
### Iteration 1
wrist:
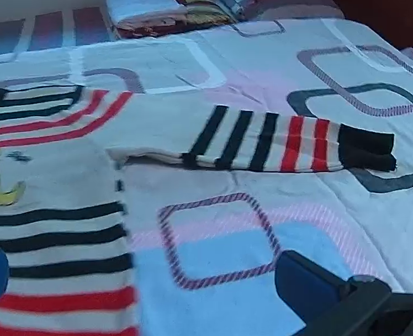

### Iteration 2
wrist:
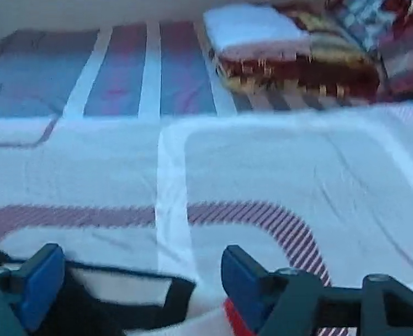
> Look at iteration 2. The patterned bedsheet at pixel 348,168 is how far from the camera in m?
0.368 metres from the camera.
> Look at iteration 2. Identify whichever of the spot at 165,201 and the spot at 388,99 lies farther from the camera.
It would be the spot at 388,99.
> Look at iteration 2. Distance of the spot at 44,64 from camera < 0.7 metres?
no
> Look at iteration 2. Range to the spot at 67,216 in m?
0.296 metres, roughly.
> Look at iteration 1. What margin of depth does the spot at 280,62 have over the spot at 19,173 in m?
0.308 metres, approximately.
